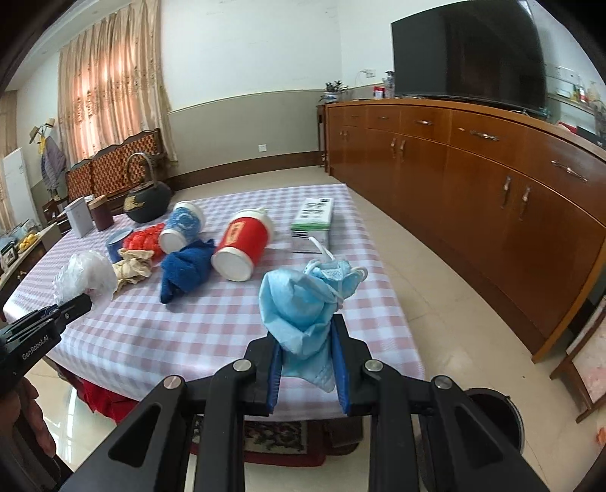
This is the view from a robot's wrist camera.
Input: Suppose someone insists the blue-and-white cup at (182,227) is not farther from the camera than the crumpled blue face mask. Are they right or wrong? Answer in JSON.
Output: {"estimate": "wrong"}
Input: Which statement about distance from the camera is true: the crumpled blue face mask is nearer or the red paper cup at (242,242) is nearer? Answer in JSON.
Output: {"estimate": "the crumpled blue face mask is nearer"}
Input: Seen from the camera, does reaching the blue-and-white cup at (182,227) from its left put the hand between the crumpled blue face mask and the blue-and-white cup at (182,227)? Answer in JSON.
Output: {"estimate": "no"}
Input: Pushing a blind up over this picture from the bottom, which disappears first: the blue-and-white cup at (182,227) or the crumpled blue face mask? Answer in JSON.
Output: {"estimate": "the crumpled blue face mask"}
